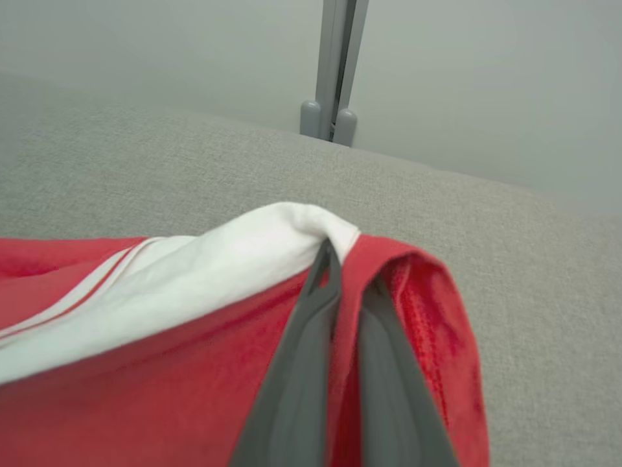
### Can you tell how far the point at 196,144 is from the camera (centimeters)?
31.3 centimeters

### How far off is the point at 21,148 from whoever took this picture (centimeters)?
28.6 centimeters

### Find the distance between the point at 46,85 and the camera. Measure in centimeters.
36.4 centimeters

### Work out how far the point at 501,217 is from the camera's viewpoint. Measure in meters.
0.285 meters

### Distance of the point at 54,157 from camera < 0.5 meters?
yep

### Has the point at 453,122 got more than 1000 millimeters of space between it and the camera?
nope

